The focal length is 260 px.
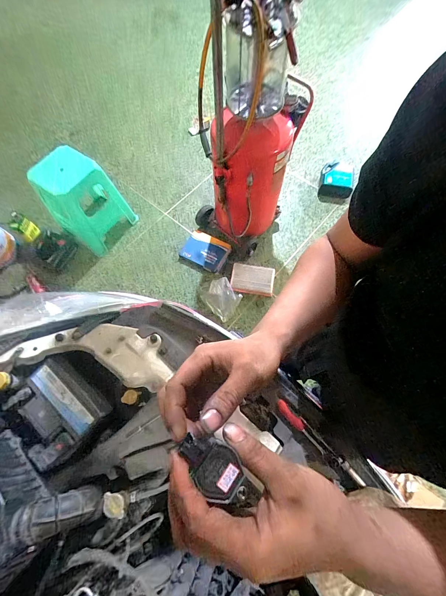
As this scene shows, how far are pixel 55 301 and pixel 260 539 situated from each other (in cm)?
88.4

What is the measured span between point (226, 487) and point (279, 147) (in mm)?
1275

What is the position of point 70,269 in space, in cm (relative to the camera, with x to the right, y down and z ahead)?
(-93.3, -17.2, 160.9)

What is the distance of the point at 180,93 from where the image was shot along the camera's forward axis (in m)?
2.203

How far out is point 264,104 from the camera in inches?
42.35

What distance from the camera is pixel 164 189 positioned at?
180.7cm

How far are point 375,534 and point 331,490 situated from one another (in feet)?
0.147

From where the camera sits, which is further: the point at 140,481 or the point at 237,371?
the point at 140,481

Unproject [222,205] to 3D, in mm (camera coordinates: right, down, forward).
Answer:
(-3, -467, 1327)

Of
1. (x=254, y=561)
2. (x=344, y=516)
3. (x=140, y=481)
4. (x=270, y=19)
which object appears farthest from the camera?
(x=270, y=19)

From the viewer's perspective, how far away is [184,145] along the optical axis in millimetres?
2029

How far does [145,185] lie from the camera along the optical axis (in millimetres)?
1795

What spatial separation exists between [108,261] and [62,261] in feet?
0.849

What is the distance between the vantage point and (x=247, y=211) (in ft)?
4.575

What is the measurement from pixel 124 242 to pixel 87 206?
31.3 cm

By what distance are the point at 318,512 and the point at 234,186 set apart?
1.257 m

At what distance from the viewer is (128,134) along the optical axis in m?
1.807

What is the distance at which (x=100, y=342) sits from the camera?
0.759m

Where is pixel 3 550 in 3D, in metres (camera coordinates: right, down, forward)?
(-0.423, 0.485, 0.507)

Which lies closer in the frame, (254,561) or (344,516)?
(254,561)

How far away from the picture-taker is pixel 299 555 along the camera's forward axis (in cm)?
17.7

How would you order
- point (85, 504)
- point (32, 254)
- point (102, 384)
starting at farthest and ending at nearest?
point (32, 254)
point (102, 384)
point (85, 504)

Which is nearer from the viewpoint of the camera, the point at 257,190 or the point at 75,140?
the point at 257,190
